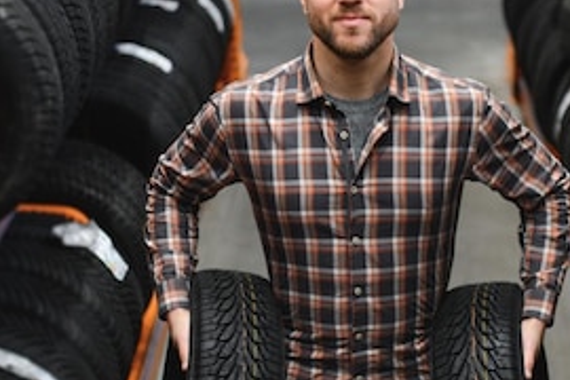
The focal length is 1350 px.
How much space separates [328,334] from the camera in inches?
98.5

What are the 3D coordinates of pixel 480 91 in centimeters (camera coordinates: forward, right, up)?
(245, 36, 18)

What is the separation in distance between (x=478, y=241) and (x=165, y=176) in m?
2.70

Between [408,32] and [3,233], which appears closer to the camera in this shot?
[3,233]

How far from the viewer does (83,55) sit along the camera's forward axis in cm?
311

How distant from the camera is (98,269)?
3521mm

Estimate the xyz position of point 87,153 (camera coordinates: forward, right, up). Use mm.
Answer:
(3979, -575, 108)

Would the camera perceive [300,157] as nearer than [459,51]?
Yes

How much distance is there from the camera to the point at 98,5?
3269 mm

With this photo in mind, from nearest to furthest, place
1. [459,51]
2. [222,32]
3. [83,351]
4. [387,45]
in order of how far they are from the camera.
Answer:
[387,45]
[83,351]
[222,32]
[459,51]

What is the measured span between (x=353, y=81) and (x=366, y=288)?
0.38 m

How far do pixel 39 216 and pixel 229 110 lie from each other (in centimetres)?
134

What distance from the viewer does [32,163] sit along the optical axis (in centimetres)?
283

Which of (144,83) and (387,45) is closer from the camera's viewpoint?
(387,45)

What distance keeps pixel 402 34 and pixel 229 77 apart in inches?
60.1

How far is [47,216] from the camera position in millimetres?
3647

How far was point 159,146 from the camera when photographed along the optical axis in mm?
4159

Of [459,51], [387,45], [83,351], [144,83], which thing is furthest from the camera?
[459,51]

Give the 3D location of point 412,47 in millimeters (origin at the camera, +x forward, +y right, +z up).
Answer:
(7126, 676, 754)

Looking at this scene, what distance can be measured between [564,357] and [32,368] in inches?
77.4

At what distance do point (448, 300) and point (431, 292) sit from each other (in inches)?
2.0

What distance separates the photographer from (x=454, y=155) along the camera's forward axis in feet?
7.94

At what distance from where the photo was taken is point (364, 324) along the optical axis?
2.48 m
